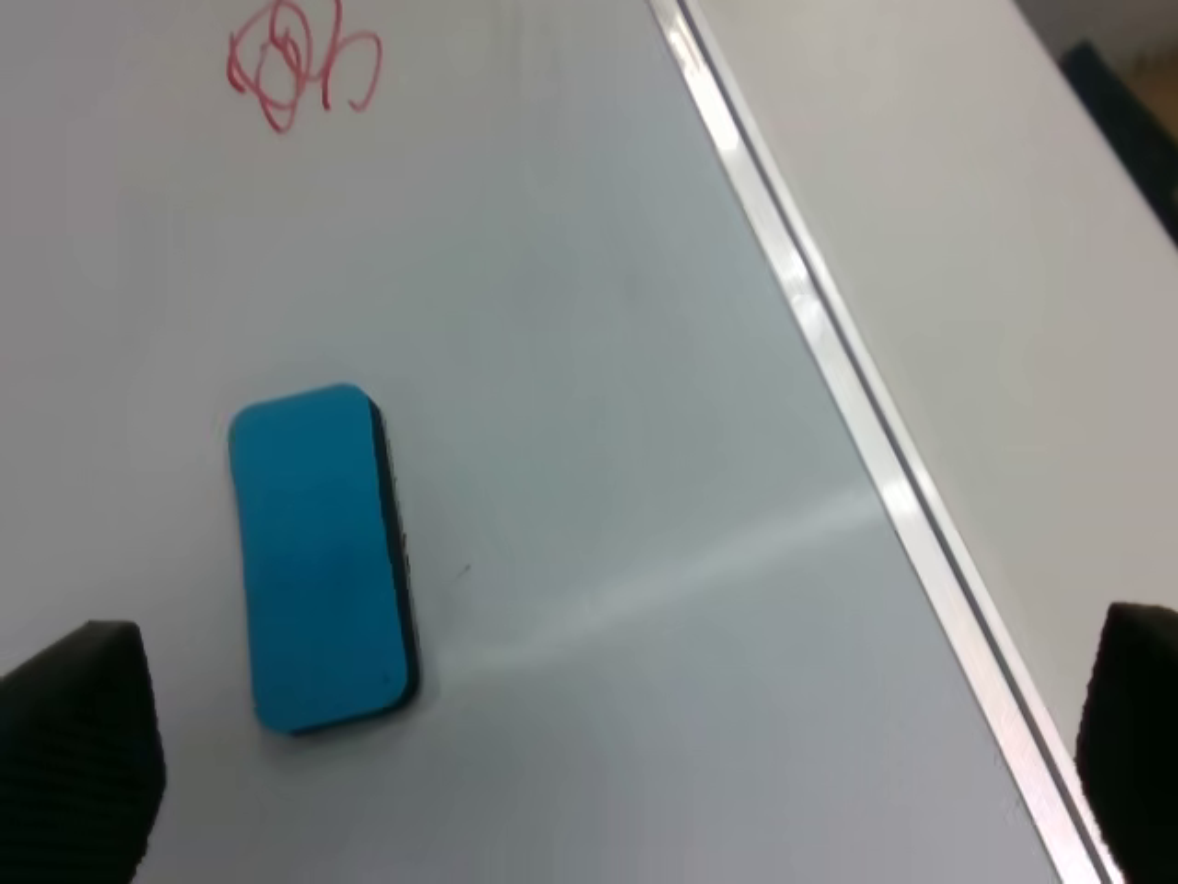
- What gripper opening do I need for the eraser at (323,555) (inches)? Roughly is fine.
- approx. 2 inches
- The eraser at (323,555) from the notes at (304,61), distance (inches)? Roughly is fine.
- approx. 10 inches
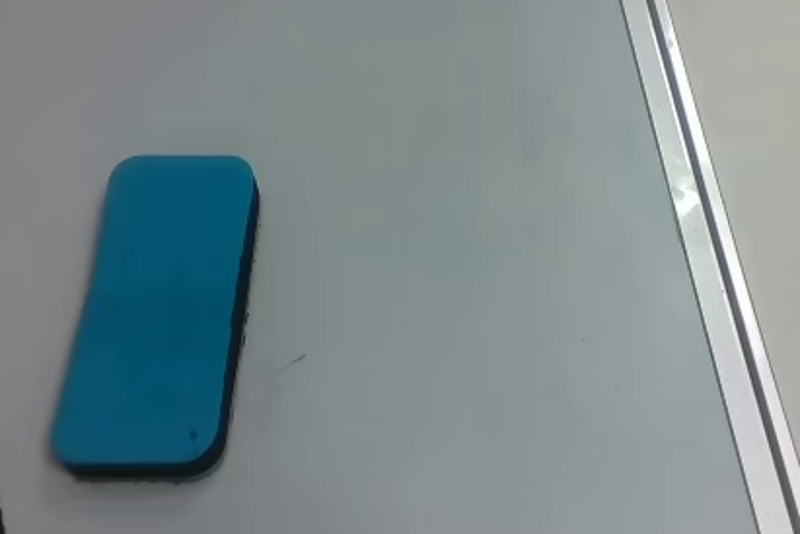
- The board at (479,199) from the eraser at (160,312), distance (inches)? Roughly is fine.
- approx. 5 inches
